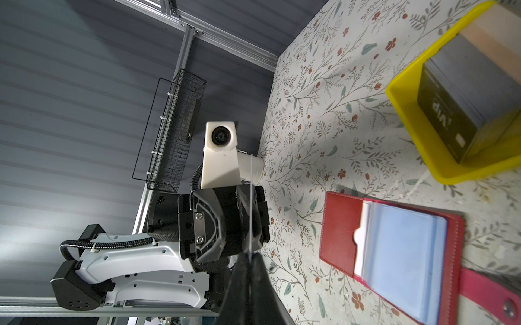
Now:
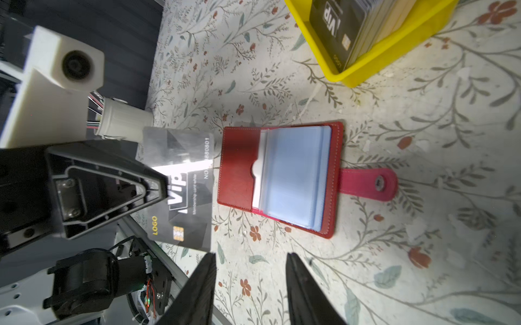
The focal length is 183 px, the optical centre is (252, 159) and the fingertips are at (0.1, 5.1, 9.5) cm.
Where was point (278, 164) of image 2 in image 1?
[383, 241]
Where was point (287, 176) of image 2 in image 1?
[393, 258]
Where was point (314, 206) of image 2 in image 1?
[427, 300]
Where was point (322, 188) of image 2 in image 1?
[437, 284]
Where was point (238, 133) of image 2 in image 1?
[340, 199]
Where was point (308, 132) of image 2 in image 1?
[417, 218]
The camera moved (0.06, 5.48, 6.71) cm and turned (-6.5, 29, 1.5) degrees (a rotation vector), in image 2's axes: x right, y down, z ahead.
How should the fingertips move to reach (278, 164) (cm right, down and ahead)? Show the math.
In image 1: (383, 241)
Lens distortion: small, but non-square pixels can throw off triangulation
Depth by eye ~ 20.9 cm
Right of the camera = (x - centre x) * depth / focal length = (278 - 252) * 20.9 / 183 = 3.0 cm
Down from the camera = (y - centre y) * depth / focal length = (164 - 159) * 20.9 / 183 = 0.6 cm
Offset = (right, down, depth) - fingertips = (3.0, 0.6, 20.9) - (0.1, 5.1, 9.5) = (2.9, -4.5, 11.4) cm
Is that point where the fingertips would close? no
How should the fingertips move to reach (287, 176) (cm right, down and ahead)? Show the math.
In image 1: (393, 258)
Lens distortion: small, but non-square pixels can throw off triangulation
Depth by eye ~ 19.9 cm
Right of the camera = (x - centre x) * depth / focal length = (287 - 252) * 19.9 / 183 = 3.8 cm
Down from the camera = (y - centre y) * depth / focal length = (176 - 159) * 19.9 / 183 = 1.8 cm
Offset = (right, down, depth) - fingertips = (3.8, 1.8, 19.9) - (0.1, 5.1, 9.5) = (3.7, -3.3, 10.4) cm
Is that point where the fingertips would close? no
